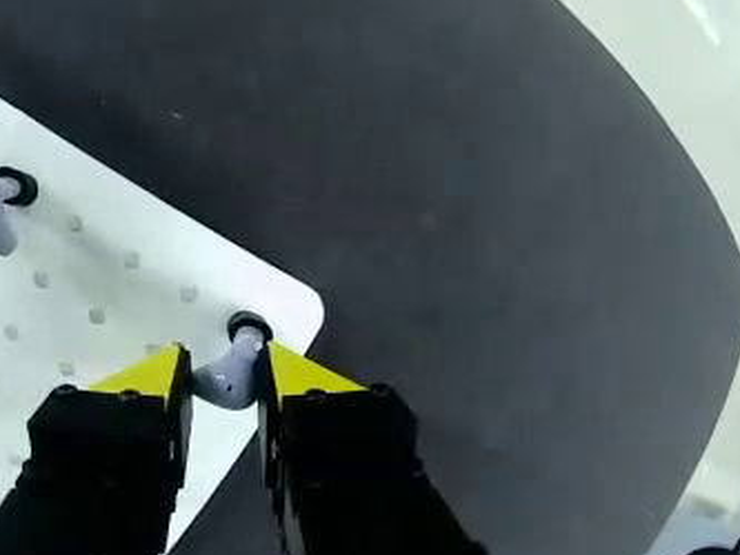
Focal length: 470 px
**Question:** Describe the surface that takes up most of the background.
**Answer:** It is a smooth, dark grey surface with a curved edge.

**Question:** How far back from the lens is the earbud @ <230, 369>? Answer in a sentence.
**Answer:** The range from the camera to the earbud @ <230, 369> is 0.104 meters.

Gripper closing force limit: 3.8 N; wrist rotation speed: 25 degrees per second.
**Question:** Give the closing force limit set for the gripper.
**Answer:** 3.8 N

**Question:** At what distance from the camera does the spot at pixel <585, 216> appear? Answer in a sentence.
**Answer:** In this image, the depth of the spot at pixel <585, 216> is roughly 0.202 meters.

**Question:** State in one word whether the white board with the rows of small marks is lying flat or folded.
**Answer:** Flat

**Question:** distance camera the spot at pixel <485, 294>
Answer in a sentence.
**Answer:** The camera sees the spot at pixel <485, 294> at a depth of 0.179 meters.

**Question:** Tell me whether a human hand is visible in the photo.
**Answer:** No, there is no human hand in view.

